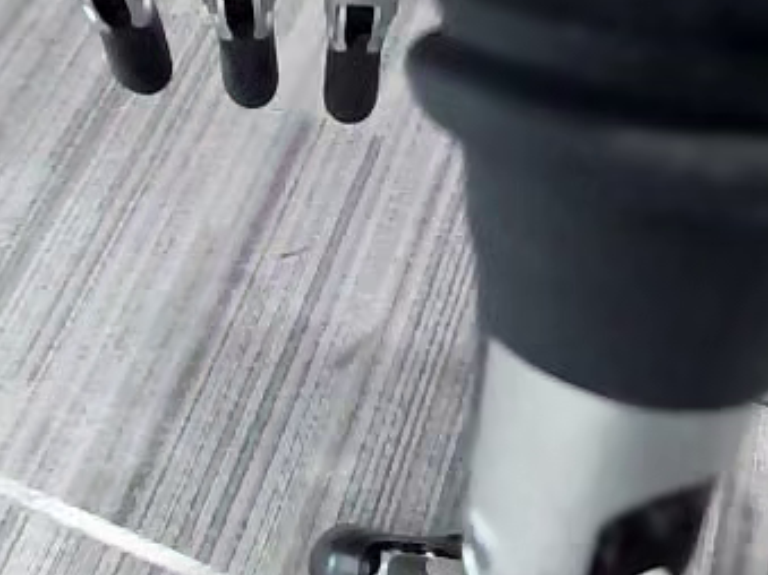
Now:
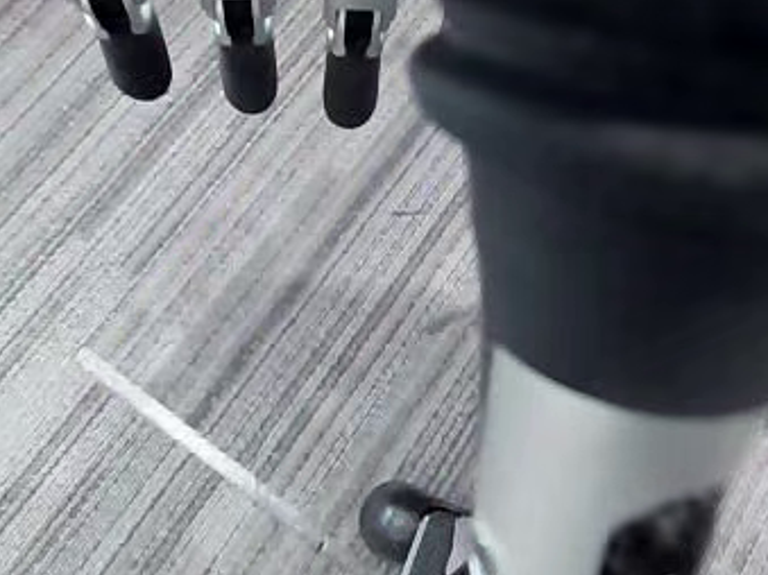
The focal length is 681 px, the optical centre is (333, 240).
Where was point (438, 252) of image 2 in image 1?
[332, 284]
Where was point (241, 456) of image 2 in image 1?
[177, 542]
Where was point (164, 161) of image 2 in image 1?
[38, 260]
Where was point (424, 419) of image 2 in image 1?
[354, 455]
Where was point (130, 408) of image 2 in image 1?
[51, 522]
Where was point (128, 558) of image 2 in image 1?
out of view
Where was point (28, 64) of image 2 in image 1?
out of view
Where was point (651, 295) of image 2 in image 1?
on the gripper
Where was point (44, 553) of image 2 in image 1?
out of view
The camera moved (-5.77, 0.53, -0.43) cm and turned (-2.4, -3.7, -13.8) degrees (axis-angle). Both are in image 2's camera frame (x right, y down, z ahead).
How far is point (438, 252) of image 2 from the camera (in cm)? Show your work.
Same point in image 1: (332, 284)
Lens distortion: small
With the camera's turn undone = (332, 284) rotated by (2.4, 3.7, 13.8) degrees = (369, 259)
Disparity in x = 369 - 438 = -69 px
Pixels from centre = 369 - 333 = 36 px
Depth = (focal length · move right - pixels from centre · move ahead) / disparity = (681 · (-5.77) - 36 · (-0.43)) / (-69) = (-3929.37 - (-15.48)) / (-69) = -3913.89 / (-69) = 56.7 cm
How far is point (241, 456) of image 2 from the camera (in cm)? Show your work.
Same point in image 1: (177, 542)
Lens distortion: small
With the camera's turn undone = (177, 542) rotated by (2.4, 3.7, 13.8) degrees = (163, 465)
Disparity in x = 163 - 241 = -78 px
Pixels from centre = 163 - 333 = -170 px
Depth = (focal length · move right - pixels from centre · move ahead) / disparity = (681 · (-5.77) - (-170) · (-0.43)) / (-78) = (-3929.37 - 73.1) / (-78) = -4002.47 / (-78) = 51.3 cm
